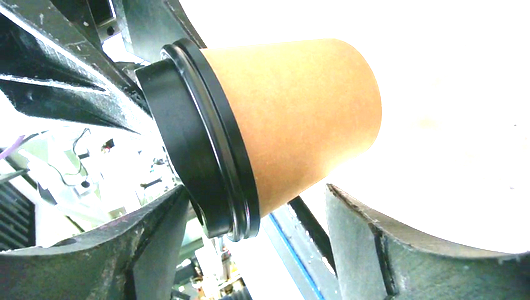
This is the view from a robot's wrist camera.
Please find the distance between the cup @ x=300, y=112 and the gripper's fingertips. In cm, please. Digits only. 6.3
